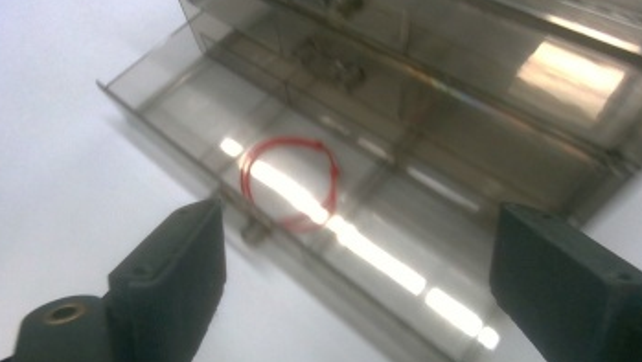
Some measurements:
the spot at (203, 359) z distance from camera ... 16 centimetres.
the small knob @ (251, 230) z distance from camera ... 18 centimetres.
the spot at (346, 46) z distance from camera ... 17 centimetres.
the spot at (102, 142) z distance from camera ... 24 centimetres.
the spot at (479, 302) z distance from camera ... 17 centimetres.
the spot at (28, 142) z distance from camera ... 24 centimetres.
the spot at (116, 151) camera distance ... 23 centimetres.
